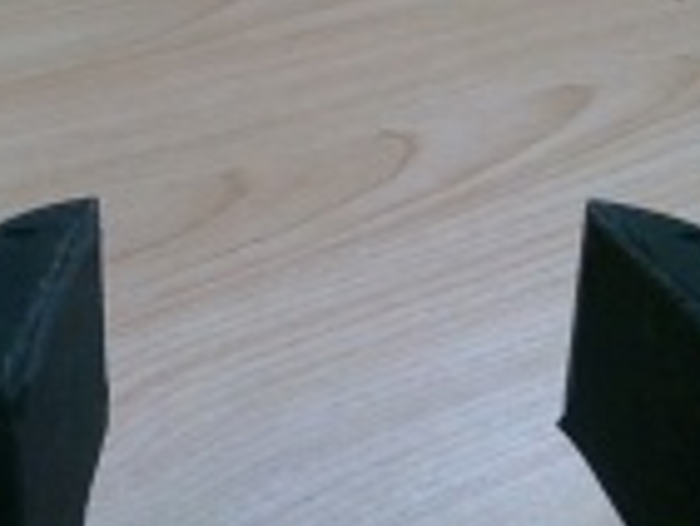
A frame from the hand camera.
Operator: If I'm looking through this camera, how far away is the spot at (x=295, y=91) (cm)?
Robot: 25.5 centimetres
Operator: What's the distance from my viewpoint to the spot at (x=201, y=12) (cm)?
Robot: 26.9 centimetres
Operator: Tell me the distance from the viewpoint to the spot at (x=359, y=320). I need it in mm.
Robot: 217 millimetres
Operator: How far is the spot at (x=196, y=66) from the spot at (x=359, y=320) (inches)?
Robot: 3.2 inches
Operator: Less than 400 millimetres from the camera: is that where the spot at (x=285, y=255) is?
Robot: yep
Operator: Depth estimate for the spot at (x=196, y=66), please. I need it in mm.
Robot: 256 millimetres
